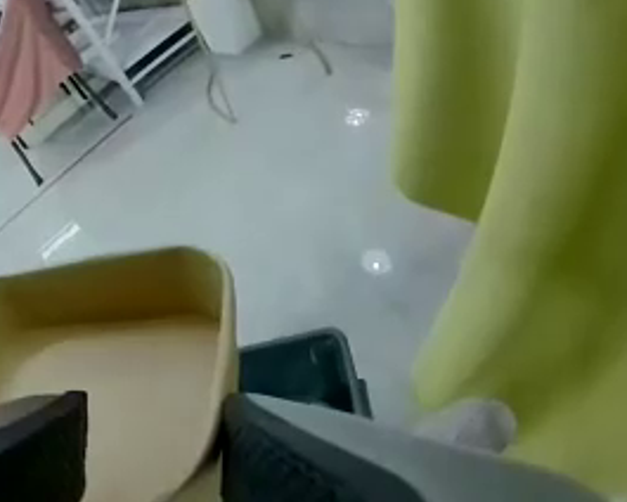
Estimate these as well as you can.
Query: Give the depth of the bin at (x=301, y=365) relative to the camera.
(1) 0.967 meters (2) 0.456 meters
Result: 2
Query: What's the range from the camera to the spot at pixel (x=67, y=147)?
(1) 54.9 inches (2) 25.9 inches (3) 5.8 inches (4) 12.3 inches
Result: 1
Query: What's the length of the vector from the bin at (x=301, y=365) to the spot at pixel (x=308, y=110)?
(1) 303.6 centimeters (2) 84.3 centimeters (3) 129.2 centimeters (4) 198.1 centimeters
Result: 2
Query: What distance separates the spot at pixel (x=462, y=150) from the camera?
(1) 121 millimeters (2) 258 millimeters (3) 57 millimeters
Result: 2
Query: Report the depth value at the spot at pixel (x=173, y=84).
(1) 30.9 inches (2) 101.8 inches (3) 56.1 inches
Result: 3
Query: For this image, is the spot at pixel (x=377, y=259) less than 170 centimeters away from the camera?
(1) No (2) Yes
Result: 2
